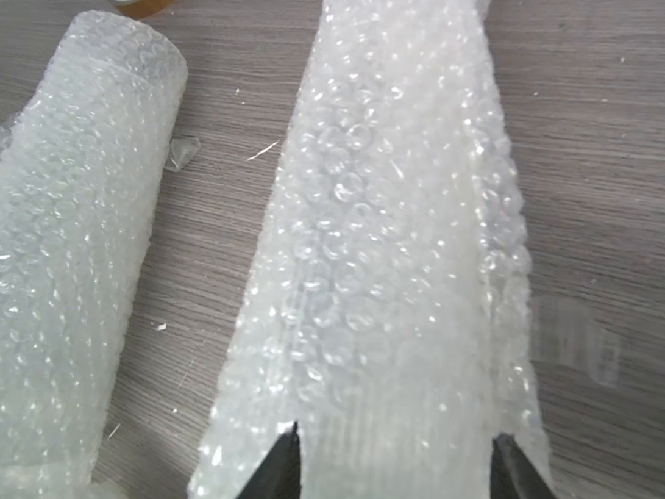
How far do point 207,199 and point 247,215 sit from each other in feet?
0.12

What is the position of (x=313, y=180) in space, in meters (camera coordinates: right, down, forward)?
(-0.006, -0.023, 0.147)

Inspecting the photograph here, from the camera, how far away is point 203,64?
1.063ft

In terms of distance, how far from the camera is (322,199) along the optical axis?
143 millimetres

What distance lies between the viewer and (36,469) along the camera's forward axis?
21.8 centimetres

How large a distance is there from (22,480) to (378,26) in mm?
240

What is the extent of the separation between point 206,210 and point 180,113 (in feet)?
0.28

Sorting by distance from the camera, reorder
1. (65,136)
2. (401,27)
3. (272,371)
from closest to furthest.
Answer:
(272,371) → (401,27) → (65,136)

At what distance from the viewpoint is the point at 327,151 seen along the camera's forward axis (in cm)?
14.8

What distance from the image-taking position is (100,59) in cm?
26.4

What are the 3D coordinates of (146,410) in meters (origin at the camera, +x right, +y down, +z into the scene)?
(-0.102, 0.083, 0.262)

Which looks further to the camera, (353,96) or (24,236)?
(24,236)

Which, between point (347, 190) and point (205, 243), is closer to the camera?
point (347, 190)

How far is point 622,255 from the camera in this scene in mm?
158

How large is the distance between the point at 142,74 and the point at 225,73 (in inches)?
2.33

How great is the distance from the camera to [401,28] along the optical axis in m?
0.15

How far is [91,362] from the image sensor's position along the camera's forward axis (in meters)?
0.23

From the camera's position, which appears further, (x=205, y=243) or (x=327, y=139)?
(x=205, y=243)

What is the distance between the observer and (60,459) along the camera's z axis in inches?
8.91

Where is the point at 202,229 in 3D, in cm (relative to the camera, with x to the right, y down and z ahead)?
(-8.0, -1.3, 27.8)

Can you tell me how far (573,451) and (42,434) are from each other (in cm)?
23.4

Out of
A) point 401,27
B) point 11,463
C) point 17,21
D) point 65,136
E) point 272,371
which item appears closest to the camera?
point 272,371
